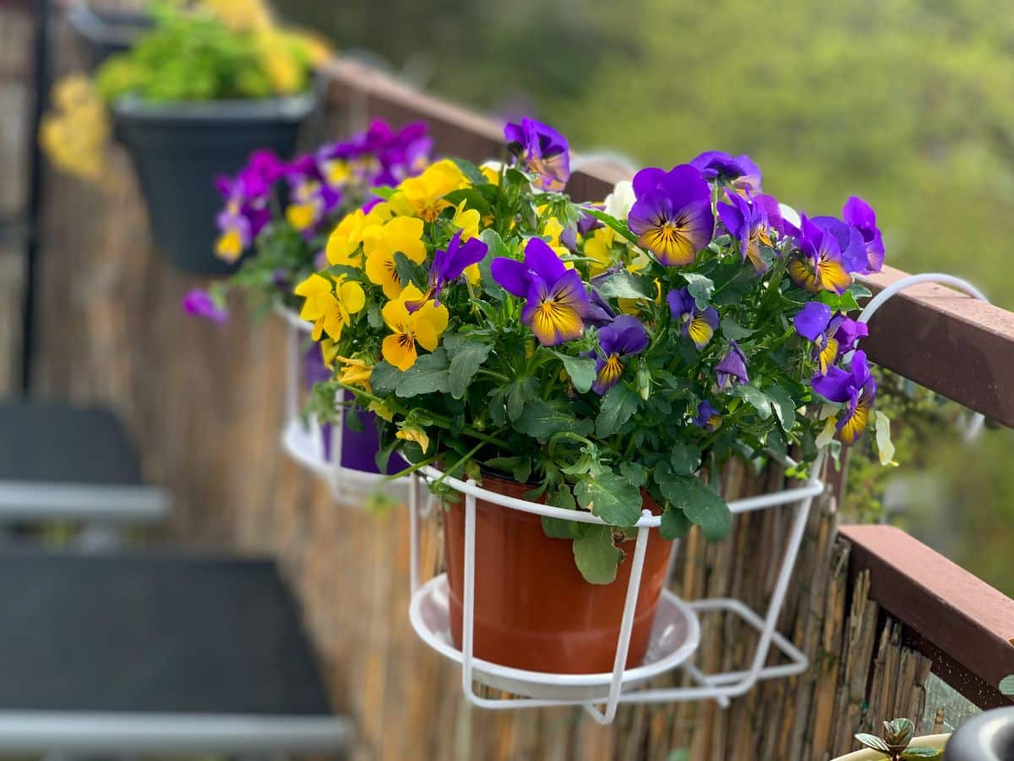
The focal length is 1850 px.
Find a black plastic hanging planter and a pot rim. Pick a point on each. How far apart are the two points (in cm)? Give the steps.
Black plastic hanging planter: pixel (198, 161), depth ≈ 210.1 cm
Pot rim: pixel (218, 108), depth ≈ 211.1 cm
Offset in the image plane ≈ 6.4 cm
Depth offset = 211.1 − 210.1 = 1.0 cm
Distance = √(offset in the image plane² + depth offset²) = √(6.4² + 1.0²) = 6.5 cm
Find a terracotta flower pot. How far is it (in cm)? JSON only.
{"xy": [543, 593], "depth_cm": 107.4}
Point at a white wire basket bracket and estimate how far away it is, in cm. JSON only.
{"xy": [661, 639], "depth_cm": 118.3}
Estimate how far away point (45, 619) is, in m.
2.256
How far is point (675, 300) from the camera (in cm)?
97.3
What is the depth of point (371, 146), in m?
1.465
